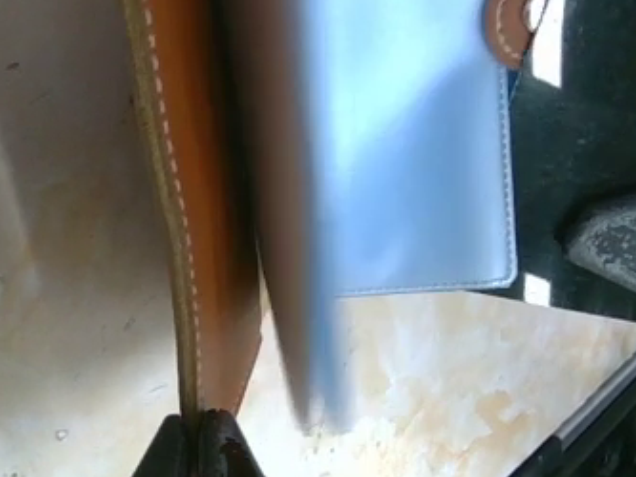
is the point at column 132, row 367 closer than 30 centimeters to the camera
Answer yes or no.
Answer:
yes
